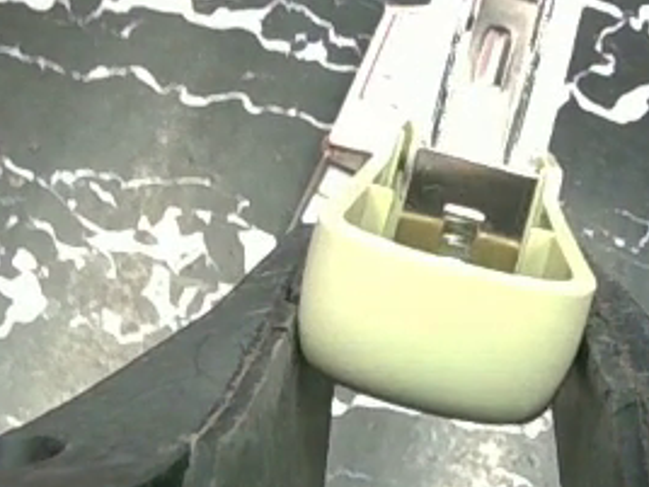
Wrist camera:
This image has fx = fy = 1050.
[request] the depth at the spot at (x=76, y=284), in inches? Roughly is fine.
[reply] Maybe 15 inches.
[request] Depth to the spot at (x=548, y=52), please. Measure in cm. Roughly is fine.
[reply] 19 centimetres or so.
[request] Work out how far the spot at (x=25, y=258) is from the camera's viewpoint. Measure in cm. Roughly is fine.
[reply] That's 38 centimetres.
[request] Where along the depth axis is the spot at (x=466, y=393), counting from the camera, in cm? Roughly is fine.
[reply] Close to 11 centimetres.
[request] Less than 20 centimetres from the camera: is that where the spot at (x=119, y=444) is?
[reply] Yes.
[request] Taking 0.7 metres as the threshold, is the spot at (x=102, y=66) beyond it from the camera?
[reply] No.
